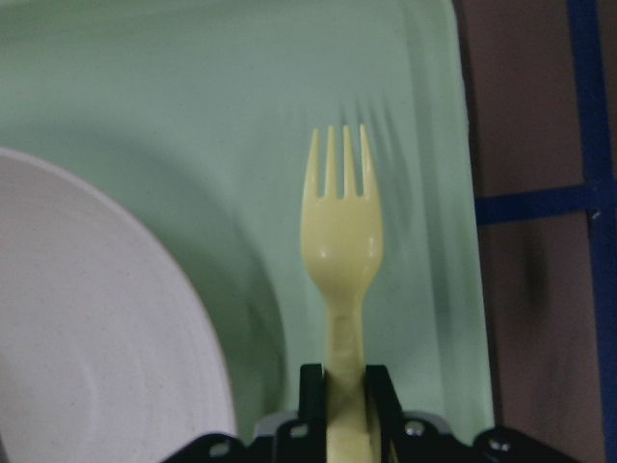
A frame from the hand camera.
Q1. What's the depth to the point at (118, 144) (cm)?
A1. 17.5 cm

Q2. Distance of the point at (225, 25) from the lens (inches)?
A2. 6.6 in

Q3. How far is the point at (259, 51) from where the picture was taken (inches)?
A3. 6.6 in

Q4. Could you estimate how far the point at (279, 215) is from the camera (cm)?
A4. 17.2 cm

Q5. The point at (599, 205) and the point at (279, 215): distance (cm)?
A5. 11.8 cm

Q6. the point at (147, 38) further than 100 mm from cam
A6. Yes

